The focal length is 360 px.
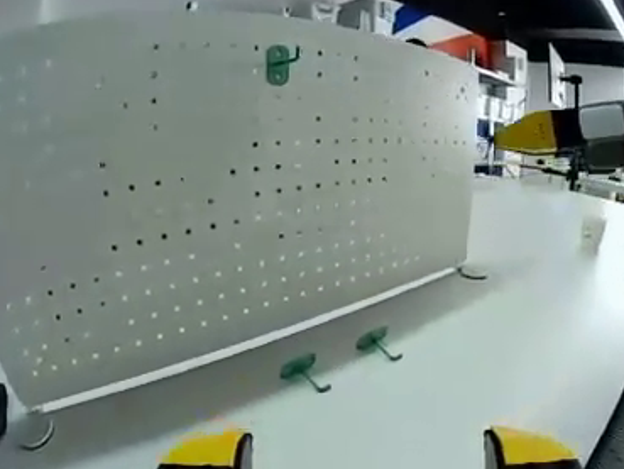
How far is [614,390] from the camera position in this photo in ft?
0.848

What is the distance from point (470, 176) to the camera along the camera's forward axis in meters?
0.572

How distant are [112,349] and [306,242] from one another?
25.2cm

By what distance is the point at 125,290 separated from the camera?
1.039 feet

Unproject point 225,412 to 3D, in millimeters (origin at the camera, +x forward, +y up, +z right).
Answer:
(304, -165, -87)

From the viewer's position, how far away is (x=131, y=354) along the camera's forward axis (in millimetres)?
329

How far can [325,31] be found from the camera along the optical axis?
14.30 inches

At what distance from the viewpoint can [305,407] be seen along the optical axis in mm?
309

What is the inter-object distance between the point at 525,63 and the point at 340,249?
540.3 centimetres

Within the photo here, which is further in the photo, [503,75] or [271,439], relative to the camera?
[503,75]

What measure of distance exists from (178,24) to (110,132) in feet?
0.384

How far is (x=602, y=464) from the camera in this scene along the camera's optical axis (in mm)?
185

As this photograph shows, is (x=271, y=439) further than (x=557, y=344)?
No

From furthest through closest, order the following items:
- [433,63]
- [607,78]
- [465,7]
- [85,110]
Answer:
[607,78], [465,7], [433,63], [85,110]

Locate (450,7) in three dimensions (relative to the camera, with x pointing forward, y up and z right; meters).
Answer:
(3.363, 2.715, 1.490)

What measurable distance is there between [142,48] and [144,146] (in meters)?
0.093

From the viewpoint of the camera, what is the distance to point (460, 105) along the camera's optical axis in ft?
1.692

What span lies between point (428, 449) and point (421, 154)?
38.8 centimetres

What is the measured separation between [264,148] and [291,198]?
0.066 meters

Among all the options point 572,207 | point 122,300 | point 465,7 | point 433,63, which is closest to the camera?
point 122,300

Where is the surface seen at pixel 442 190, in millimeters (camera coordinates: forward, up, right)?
(536, 72, 203)

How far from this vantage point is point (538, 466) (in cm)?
6.7

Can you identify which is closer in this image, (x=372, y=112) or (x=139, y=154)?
(x=139, y=154)
